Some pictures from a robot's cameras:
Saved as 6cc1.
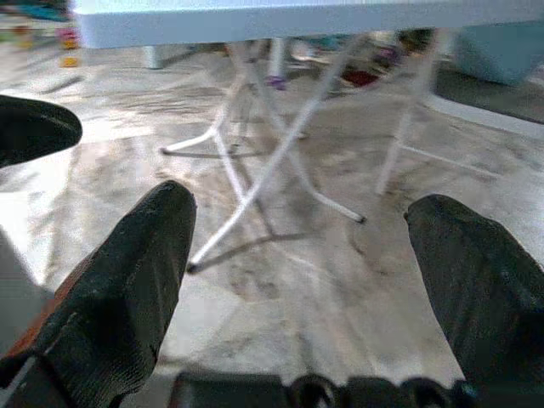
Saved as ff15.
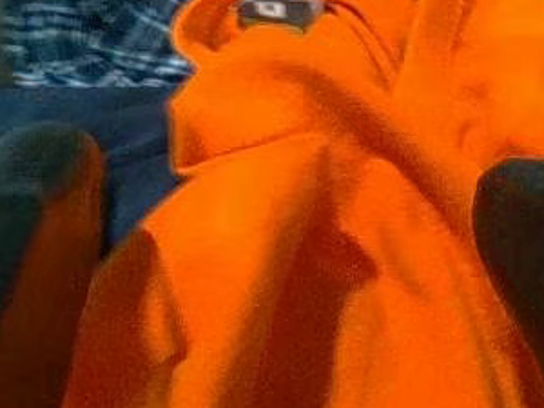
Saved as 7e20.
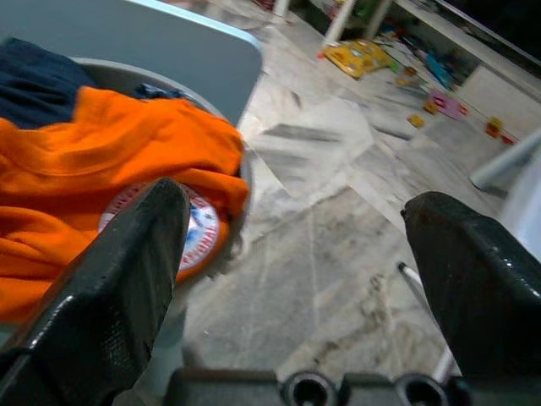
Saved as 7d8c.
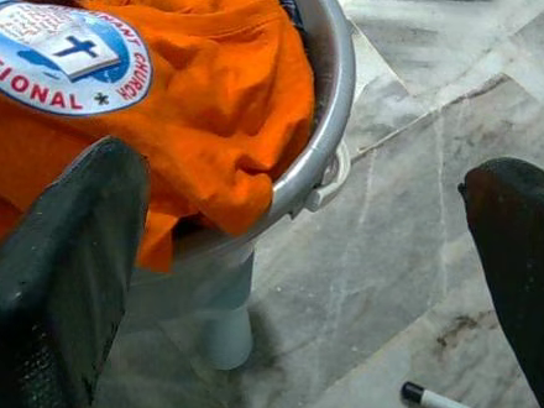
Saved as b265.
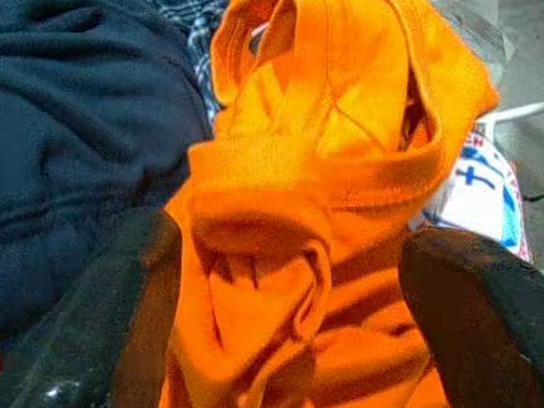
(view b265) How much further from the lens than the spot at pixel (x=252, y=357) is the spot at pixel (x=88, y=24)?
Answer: Around 8 cm deeper.
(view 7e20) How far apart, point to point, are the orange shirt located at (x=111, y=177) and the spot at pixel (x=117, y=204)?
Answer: Looks like 2 cm.
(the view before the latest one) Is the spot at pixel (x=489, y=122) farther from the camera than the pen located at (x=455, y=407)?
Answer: Yes
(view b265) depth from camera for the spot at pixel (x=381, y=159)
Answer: About 17 cm.
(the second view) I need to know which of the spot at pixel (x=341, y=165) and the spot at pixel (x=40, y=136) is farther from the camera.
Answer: The spot at pixel (x=341, y=165) is further.
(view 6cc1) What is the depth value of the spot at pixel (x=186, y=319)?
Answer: Close to 87 cm.
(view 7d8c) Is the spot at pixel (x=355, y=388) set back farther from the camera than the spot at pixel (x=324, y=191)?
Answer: Yes
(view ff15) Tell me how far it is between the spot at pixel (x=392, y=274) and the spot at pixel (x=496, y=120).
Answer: Estimated: 8 cm.
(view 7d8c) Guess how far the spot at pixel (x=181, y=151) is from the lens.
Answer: About 22 cm.
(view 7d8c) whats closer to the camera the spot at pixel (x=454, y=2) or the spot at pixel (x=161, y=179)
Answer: It's the spot at pixel (x=161, y=179).
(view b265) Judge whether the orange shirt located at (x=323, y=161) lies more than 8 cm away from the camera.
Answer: Yes
